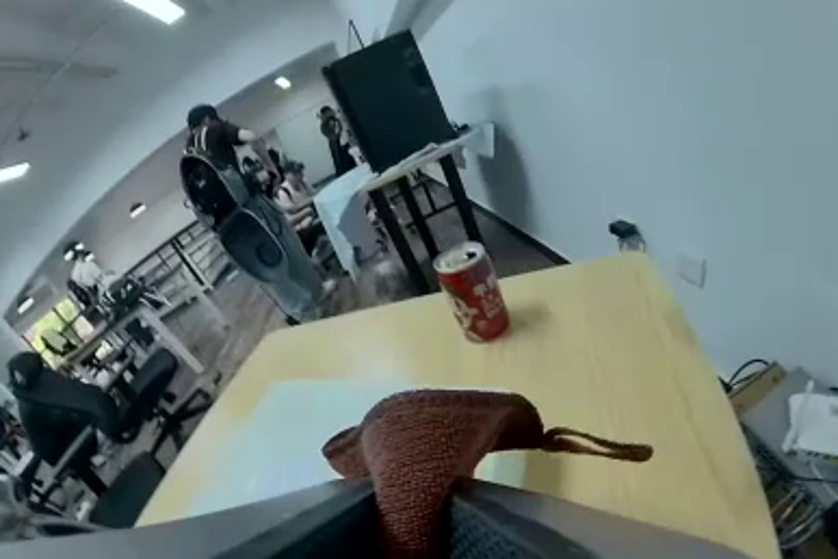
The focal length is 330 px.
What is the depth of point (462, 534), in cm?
8.0
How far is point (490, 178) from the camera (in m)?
2.003
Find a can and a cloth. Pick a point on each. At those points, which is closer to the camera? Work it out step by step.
Can: at (466, 271), depth ≈ 28.6 cm
Cloth: at (419, 443), depth ≈ 9.2 cm
Comparison: 9.2 < 28.6
Closer to the camera: cloth
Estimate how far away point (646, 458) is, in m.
0.172
